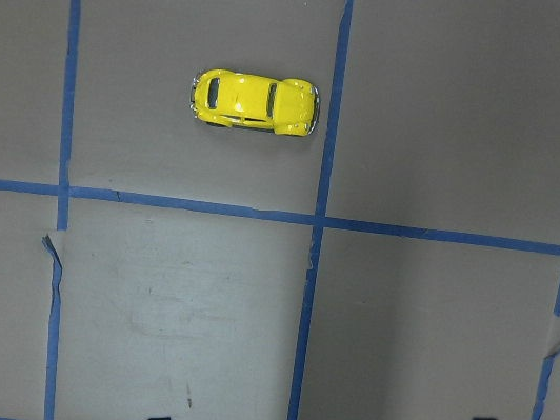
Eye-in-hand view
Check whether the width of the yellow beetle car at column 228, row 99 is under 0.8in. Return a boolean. False
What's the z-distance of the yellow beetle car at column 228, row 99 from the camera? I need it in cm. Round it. 42cm
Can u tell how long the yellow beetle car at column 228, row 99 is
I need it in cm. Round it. 11cm
